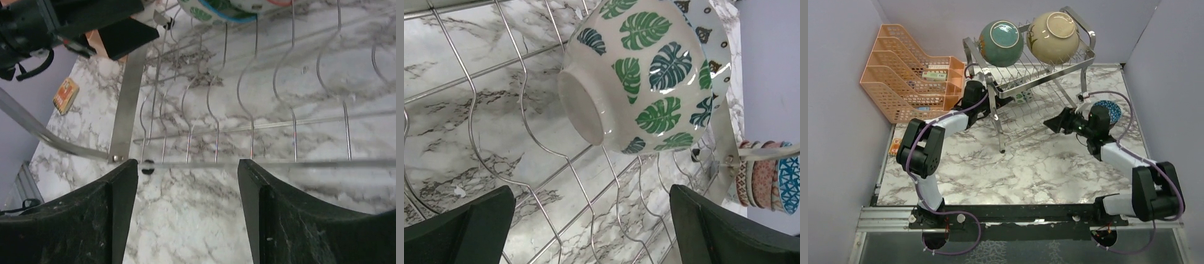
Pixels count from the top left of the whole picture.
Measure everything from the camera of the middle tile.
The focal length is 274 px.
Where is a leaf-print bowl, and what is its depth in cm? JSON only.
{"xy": [647, 77], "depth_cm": 13.9}
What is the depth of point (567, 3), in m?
0.266
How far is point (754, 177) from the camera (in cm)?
42.2
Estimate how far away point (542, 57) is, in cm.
24.5
